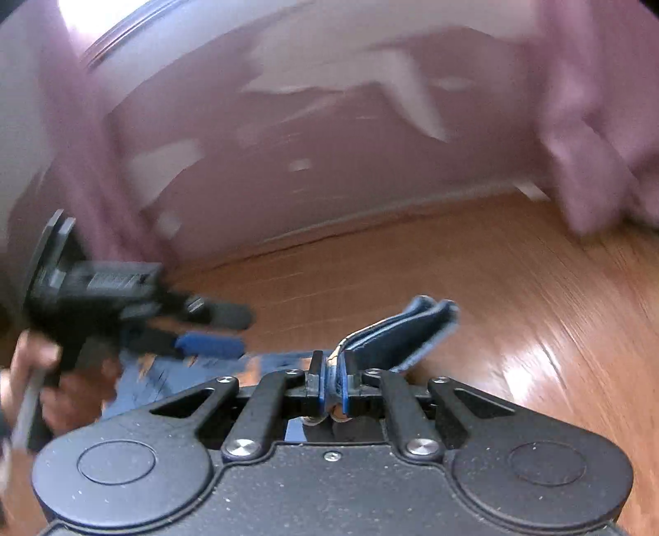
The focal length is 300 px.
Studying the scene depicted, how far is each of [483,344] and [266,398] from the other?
9.97 inches

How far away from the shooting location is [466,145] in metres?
0.503

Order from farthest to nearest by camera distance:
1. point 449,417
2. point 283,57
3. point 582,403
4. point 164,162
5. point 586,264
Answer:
1. point 164,162
2. point 283,57
3. point 586,264
4. point 582,403
5. point 449,417

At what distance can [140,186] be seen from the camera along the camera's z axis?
56.9cm

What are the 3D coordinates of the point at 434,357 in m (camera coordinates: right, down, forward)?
(0.095, 0.073, 0.275)

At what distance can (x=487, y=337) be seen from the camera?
0.271 m

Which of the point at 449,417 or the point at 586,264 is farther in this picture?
the point at 586,264

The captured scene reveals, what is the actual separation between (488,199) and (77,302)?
56.3 cm

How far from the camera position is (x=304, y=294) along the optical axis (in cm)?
41.1

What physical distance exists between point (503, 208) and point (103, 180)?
2.565ft

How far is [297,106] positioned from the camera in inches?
19.16

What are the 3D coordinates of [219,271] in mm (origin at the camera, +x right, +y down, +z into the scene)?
(-220, -19, 549)

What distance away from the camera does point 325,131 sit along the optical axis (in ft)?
1.682

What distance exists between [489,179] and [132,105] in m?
0.770

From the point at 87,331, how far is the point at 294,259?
360mm

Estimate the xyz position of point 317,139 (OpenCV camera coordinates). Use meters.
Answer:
(-0.033, -0.264, 0.521)

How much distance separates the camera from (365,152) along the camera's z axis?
1.742 ft

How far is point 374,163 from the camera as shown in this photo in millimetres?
542

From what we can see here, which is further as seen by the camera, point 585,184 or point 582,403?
point 585,184

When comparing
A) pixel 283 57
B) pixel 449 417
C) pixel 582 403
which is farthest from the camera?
pixel 283 57

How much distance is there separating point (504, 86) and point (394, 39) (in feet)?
0.739

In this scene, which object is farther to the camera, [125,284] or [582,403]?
[582,403]

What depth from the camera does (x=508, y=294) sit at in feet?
0.998
